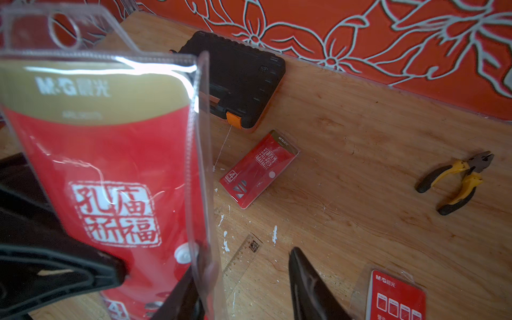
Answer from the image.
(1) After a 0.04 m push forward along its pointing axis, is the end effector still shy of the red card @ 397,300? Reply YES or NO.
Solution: YES
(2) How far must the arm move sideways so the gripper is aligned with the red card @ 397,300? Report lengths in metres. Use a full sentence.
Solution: To line the gripper up with the red card @ 397,300, it needs to move 0.222 m to the right.
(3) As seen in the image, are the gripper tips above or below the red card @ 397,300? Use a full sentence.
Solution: In the image, the gripper tips are above the red card @ 397,300.
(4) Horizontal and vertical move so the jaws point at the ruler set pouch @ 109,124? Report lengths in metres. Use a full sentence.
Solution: Pointing the fingers straight at the ruler set pouch @ 109,124 calls for a shift of 0.056 m to the left and 0.067 m up.
